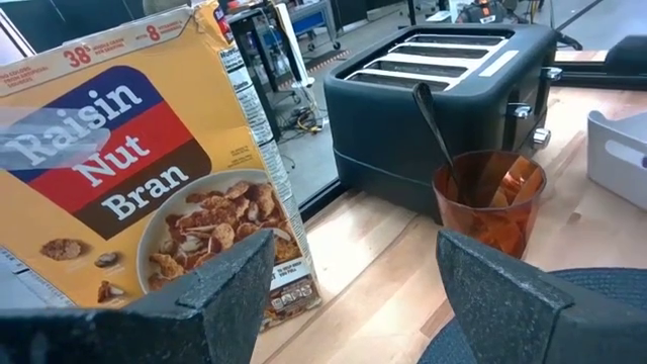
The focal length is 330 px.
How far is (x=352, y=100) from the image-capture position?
15.03 inches

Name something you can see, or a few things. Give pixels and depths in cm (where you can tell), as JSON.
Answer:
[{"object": "orange cup", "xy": [489, 202]}, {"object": "dark spoon", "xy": [430, 120], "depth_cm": 30.7}]

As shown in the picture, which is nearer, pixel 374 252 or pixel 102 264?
pixel 102 264

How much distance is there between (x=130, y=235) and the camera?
27.9 centimetres

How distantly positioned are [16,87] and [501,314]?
0.920ft

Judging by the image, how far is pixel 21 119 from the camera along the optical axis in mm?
210

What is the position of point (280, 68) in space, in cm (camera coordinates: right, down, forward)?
(-52.9, -134.8, 377.2)

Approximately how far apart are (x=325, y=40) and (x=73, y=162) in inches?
215.29

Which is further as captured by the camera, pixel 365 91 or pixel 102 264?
pixel 365 91

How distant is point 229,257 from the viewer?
0.081 m

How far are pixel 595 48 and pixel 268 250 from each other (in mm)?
3558

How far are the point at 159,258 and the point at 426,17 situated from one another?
201.70 inches

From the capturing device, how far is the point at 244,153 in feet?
0.923

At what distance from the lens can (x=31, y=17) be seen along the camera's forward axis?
2.780 m

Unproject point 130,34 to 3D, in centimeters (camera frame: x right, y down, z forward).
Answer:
(-13.0, -10.0, 21.5)

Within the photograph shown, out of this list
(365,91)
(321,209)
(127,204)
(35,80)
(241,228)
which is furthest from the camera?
(321,209)

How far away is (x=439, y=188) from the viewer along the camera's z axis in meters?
0.312

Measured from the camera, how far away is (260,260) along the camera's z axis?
0.089 m
